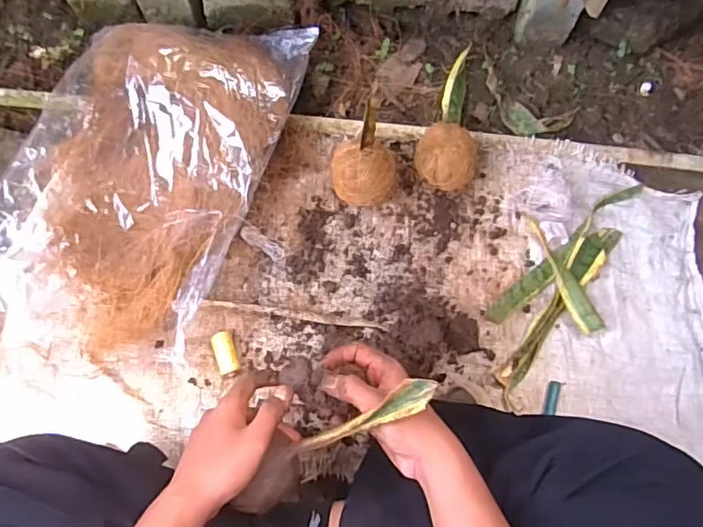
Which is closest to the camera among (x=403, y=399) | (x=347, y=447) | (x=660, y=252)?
(x=403, y=399)

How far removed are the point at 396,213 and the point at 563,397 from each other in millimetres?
317

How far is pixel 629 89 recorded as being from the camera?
81.5 cm

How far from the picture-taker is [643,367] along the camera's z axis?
70.8 cm

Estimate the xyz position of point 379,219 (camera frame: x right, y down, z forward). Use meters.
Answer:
(0.038, -0.059, 0.749)

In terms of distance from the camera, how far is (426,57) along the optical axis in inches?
31.75

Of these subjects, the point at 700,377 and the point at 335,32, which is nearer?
the point at 700,377

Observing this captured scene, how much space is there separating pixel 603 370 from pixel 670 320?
0.116m

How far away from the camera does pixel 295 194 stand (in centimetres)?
74.9

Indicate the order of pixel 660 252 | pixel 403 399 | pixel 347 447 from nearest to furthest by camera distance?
pixel 403 399 < pixel 347 447 < pixel 660 252

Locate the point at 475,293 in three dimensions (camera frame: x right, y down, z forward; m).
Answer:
(0.163, 0.039, 0.725)

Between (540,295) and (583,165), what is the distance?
0.200 meters

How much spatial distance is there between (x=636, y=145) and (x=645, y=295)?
0.690 ft

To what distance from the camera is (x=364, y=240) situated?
2.435 feet

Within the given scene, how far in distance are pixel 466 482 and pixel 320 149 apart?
479mm

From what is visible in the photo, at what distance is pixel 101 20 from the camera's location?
0.798 meters

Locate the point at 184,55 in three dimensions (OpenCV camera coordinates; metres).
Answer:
(-0.205, -0.256, 0.680)

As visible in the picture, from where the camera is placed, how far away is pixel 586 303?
69.6 centimetres

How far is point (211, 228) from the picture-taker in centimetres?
67.3

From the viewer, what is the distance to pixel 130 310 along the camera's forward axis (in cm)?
67.2

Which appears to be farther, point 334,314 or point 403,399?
point 334,314

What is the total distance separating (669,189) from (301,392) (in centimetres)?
58.9

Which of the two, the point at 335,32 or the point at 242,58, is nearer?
the point at 242,58
